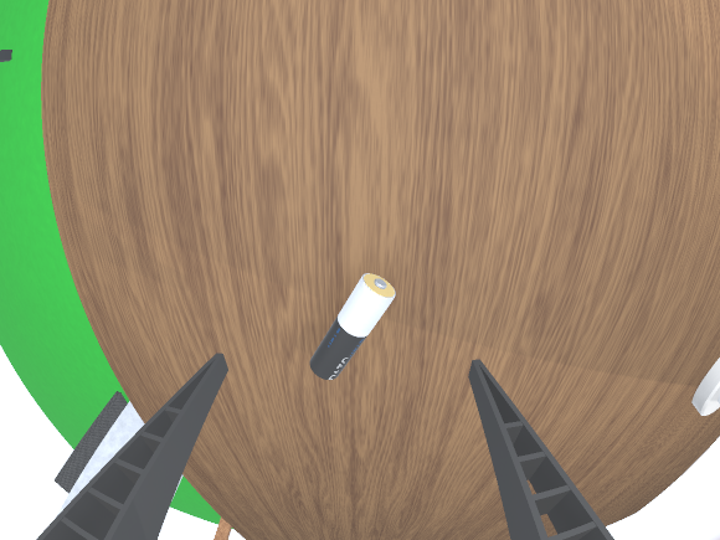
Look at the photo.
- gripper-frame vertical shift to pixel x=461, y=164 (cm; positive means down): -6
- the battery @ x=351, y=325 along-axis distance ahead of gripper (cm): 2
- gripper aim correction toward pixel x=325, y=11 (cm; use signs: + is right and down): [-1, -12]
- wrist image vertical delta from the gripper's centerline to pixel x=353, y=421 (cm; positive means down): 7
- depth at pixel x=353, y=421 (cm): 16
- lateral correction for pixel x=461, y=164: right
